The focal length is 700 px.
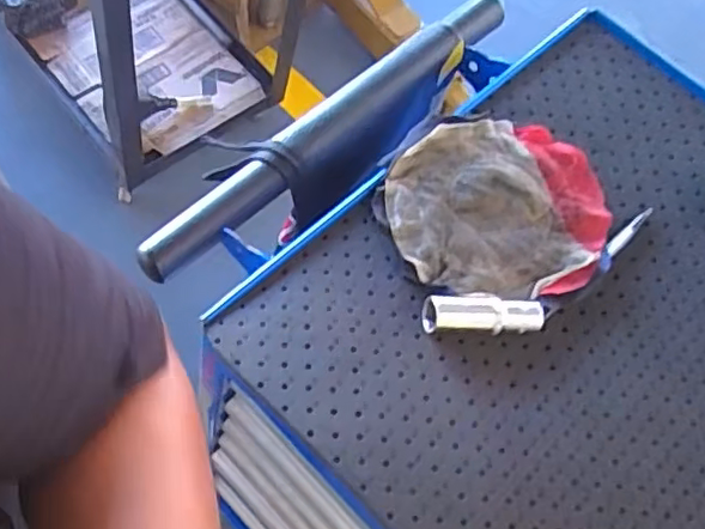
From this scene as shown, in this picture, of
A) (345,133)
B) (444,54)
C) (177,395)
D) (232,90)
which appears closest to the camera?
(177,395)

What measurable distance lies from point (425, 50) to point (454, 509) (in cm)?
42.7

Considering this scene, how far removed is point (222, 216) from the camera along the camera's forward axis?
1.869ft

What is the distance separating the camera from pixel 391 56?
2.202ft

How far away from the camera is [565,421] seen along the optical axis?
1.677 feet

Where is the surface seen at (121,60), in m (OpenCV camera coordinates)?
(-0.463, -0.409, 1.350)

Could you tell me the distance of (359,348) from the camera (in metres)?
0.49

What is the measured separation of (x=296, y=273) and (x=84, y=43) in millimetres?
1437

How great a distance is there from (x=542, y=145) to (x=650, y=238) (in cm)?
11.0

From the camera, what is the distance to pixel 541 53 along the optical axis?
673 millimetres

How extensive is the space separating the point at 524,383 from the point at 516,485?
0.247 feet

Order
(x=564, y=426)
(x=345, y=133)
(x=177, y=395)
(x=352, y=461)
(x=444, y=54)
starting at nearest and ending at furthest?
(x=177, y=395) < (x=352, y=461) < (x=564, y=426) < (x=345, y=133) < (x=444, y=54)

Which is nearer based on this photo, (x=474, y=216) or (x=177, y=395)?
(x=177, y=395)

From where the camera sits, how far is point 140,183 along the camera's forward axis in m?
1.56

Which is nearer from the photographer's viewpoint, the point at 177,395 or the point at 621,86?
the point at 177,395

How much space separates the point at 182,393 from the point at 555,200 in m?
0.39

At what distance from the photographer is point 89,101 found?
1.61 meters

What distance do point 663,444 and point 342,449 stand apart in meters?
0.23

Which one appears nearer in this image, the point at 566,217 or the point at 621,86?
the point at 566,217

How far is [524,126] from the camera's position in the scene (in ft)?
2.05

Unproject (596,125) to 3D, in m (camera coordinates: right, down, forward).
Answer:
(0.198, -0.116, 0.656)

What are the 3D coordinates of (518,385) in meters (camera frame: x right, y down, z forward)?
(0.111, 0.086, 0.516)

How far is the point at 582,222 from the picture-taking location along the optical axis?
1.959ft
